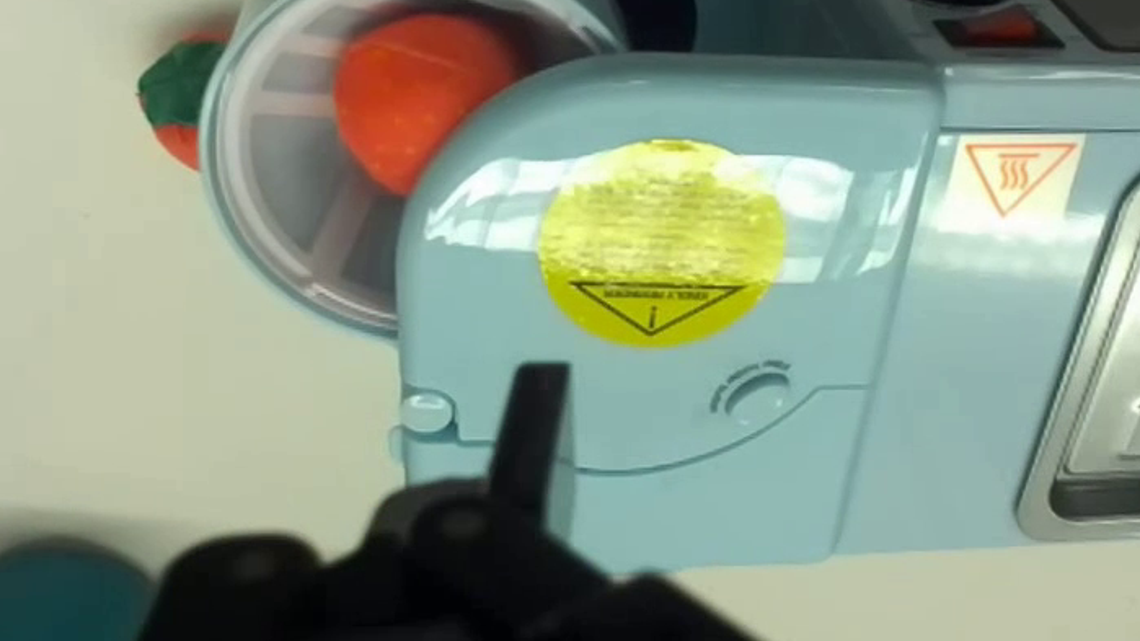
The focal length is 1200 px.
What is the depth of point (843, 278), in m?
0.327
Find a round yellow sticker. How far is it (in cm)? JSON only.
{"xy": [662, 219], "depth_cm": 30.7}
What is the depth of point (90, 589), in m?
0.618
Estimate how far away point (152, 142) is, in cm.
50.0
